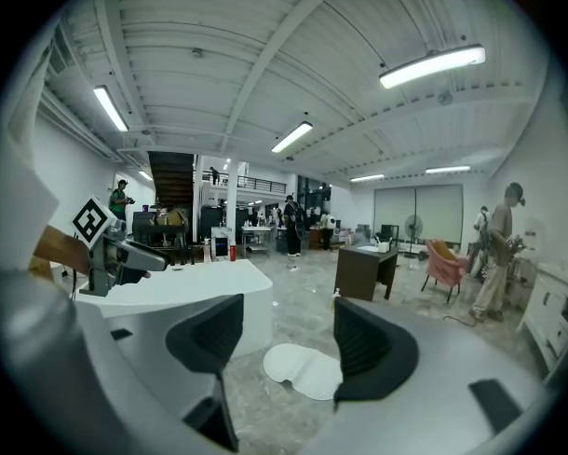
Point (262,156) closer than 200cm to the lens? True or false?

false

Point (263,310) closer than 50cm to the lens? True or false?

false

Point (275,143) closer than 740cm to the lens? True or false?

true

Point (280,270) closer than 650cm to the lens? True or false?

true

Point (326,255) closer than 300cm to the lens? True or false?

false

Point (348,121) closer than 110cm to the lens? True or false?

false

